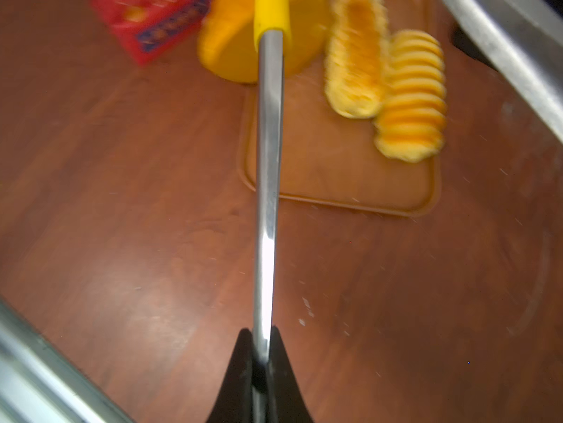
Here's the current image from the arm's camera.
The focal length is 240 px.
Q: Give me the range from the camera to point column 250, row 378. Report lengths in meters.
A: 0.070
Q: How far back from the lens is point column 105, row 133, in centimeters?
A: 26.1
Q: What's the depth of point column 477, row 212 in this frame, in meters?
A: 0.291
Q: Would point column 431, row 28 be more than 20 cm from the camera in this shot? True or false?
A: true
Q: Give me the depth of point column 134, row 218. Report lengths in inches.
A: 9.7
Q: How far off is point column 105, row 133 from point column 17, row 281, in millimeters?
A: 170
